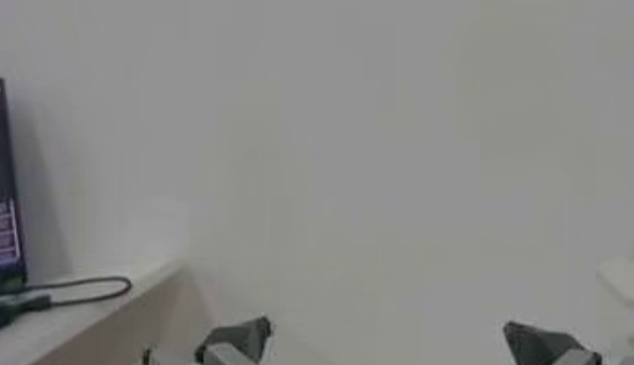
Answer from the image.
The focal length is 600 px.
Q1. Tell me how far into the scene point (447,307) sits, measured from the camera. Give it in inches.
A1. 27.1

Q2. Say how far point (209,9) is from point (431,175). Give it in inches.
A2. 12.7

Q3. As seen in the photo, which lies farther from the camera: point (42,122) or point (487,22)?
A3. point (42,122)

Q4. please estimate depth for point (431,175)
Give it in inches.
A4. 26.6

Q5. If I'm looking through this camera, how far away is point (516,131), in inches?
A5. 25.6

Q6. Say the depth of point (480,151). Give it in inches.
A6. 26.1

Q7. Does point (209,9) fall at a range of less than 12 inches from the camera? Yes or no?
A7. No

